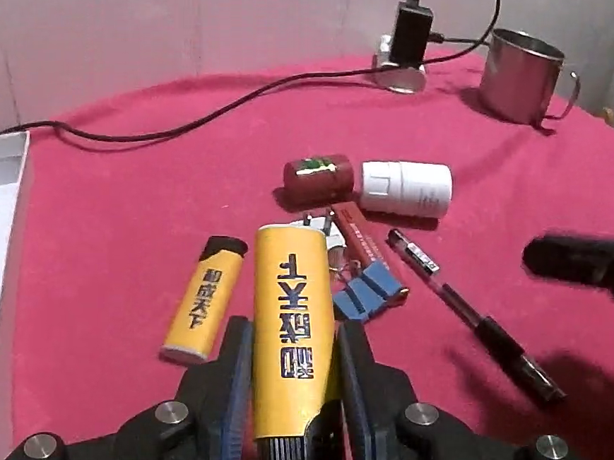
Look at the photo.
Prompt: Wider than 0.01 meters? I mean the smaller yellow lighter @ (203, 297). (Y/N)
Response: Y

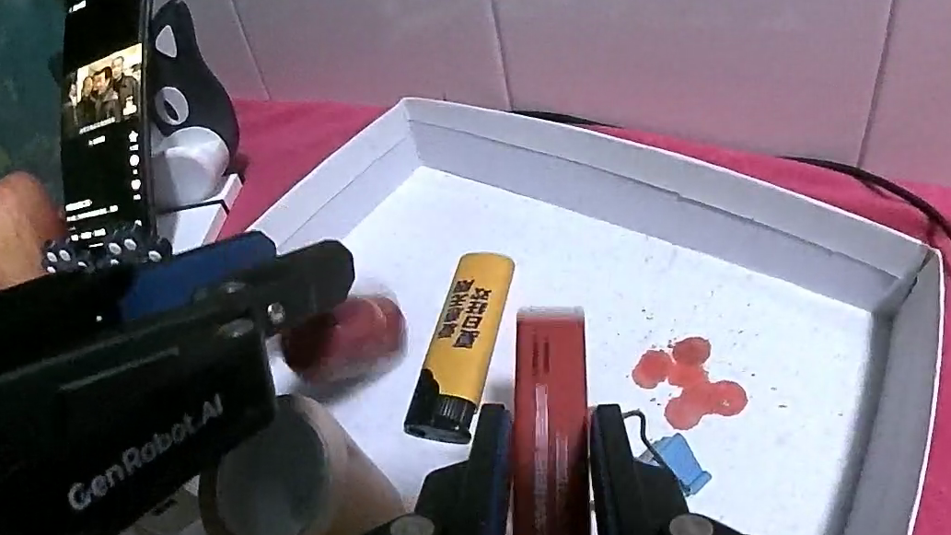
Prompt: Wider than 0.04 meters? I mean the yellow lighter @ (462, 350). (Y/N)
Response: N

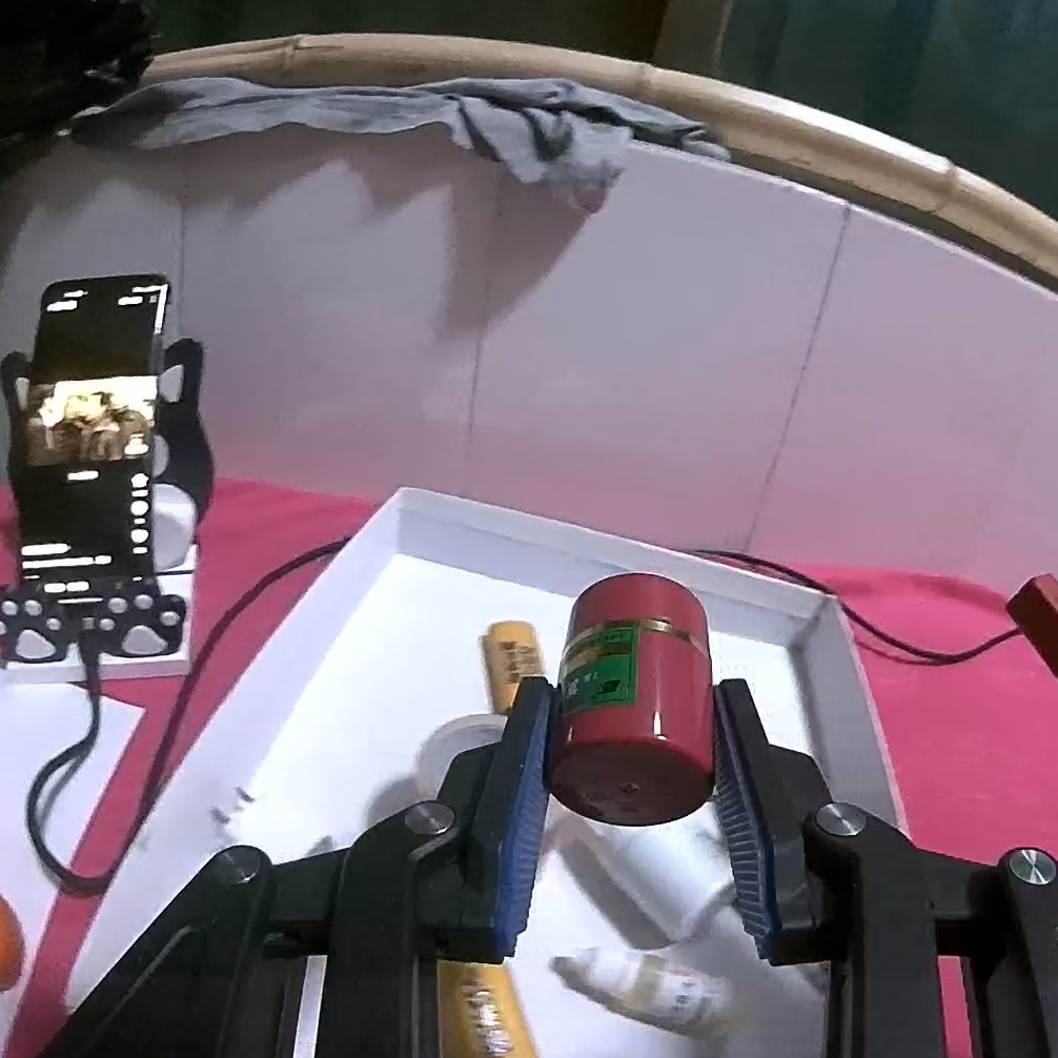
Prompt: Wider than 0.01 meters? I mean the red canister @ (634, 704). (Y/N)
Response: Y

